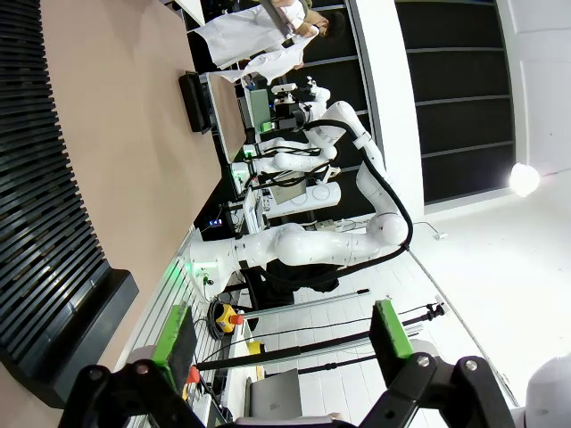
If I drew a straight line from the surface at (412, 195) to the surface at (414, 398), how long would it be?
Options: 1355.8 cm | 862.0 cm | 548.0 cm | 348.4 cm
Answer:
548.0 cm
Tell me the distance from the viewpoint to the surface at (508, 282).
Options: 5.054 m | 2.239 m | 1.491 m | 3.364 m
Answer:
3.364 m
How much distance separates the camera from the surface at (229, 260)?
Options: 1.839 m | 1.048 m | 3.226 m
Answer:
1.048 m
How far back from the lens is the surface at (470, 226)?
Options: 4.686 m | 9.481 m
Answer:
4.686 m
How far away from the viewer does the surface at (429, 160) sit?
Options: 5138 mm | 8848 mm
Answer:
5138 mm
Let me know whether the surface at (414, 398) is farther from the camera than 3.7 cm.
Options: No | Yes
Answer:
Yes
